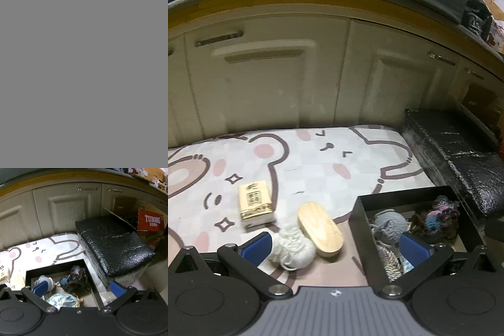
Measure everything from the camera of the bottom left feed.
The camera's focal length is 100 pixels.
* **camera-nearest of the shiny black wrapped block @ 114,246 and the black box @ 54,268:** black box
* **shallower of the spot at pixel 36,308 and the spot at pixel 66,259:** spot at pixel 36,308
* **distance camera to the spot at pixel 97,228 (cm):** 45.6
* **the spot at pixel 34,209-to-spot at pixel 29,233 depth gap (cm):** 6.5
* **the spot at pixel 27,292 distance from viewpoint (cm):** 6.9
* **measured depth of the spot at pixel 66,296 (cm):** 23.5
